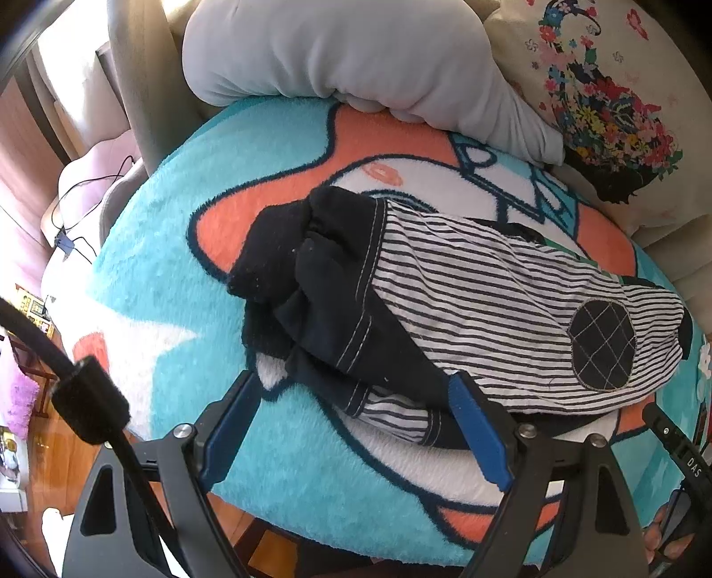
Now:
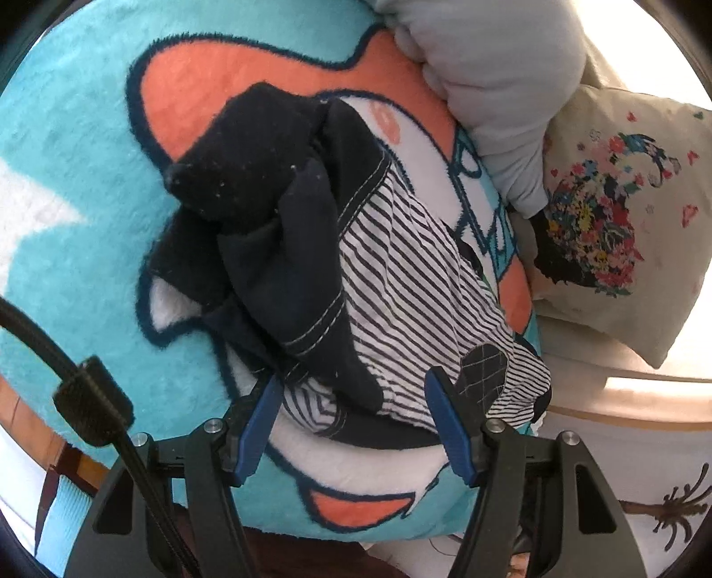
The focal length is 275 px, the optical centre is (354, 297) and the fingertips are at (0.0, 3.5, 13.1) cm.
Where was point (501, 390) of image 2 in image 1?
[634, 342]
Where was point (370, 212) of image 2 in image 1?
[389, 247]
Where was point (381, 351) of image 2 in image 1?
[459, 351]
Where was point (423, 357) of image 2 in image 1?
[516, 344]
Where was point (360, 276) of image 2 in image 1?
[406, 298]
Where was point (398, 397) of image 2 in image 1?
[487, 389]
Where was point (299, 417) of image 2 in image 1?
[393, 430]
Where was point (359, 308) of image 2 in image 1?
[418, 323]
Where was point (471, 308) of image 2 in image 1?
[546, 276]
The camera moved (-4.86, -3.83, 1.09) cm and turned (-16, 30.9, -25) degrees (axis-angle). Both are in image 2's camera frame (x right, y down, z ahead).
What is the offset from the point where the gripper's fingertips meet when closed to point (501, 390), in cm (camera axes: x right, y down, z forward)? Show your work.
Same point in image 1: (634, 342)
Lens distortion: too large to triangulate
Depth by eye ≈ 27.4 cm
Right of the camera ≈ 17.0 cm
Down from the camera ≈ 10.8 cm
From the fingertips = (right, down, depth) - fingertips = (17.0, 10.8, 27.4) - (0.0, 3.5, 13.1) = (17.0, 7.3, 14.3) cm
Would the fingertips close on that exact spot? no
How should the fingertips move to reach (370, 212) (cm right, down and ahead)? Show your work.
Same point in image 1: (389, 247)
Lens distortion: small
With the camera's turn undone = (389, 247) rotated by (16, -30.9, 25) degrees = (275, 144)
Shift in x = 275 - 370 = -95 px
Pixels from centre = 275 - 354 = -79 px
Depth = (focal length · move right - pixels from centre · move ahead) / shift = (275 · (-4.86) - (-79) · 1.09) / (-95) = (-1336.5 - (-86.11)) / (-95) = -1250.39 / (-95) = 13.2 cm
Right of the camera = (x - centre x) · depth / focal length = (370 - 354) · 13.2 / 275 = 0.8 cm
Down from the camera = (y - centre y) · depth / focal length = (212 - 297) · 13.2 / 275 = -4.1 cm
From the fingertips = (right, down, depth) - fingertips = (0.8, -4.1, 13.2) - (0.0, 3.5, 13.1) = (0.8, -7.6, 0.1) cm
Would the fingertips close on that exact spot? no
